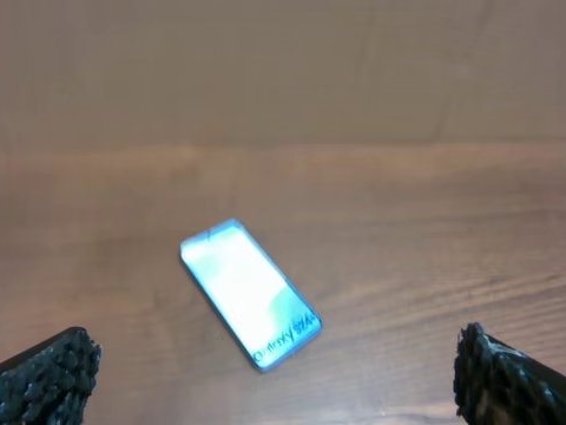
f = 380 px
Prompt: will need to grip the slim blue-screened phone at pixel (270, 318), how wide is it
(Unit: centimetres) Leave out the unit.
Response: 7.5

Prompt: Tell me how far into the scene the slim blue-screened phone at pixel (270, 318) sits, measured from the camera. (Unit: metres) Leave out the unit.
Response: 0.365

